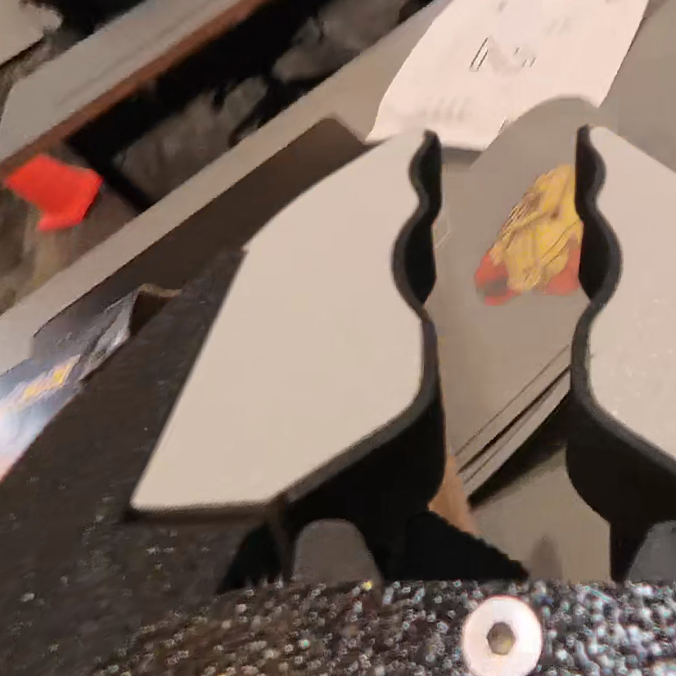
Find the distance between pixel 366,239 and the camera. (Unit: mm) 96
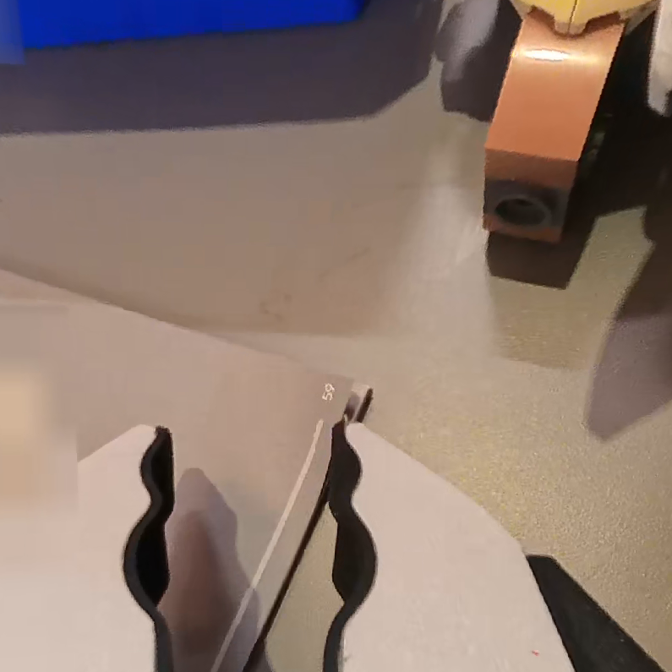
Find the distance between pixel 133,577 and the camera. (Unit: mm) 82
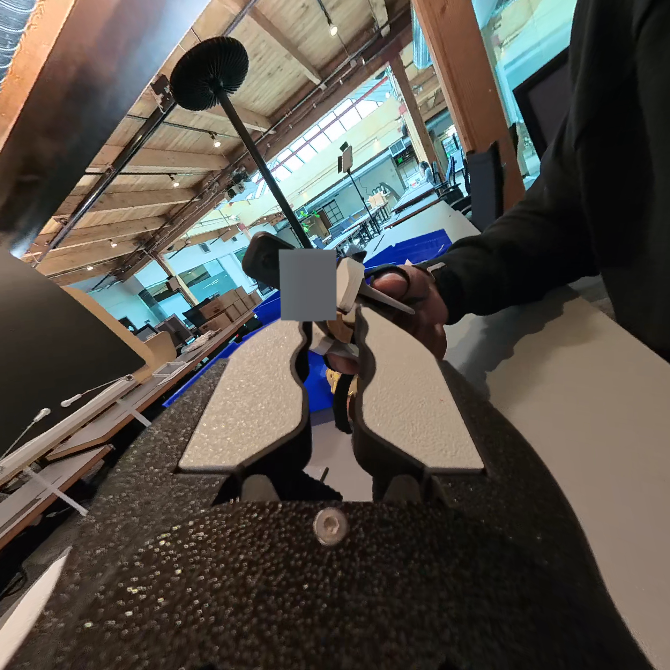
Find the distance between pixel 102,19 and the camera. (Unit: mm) 1612
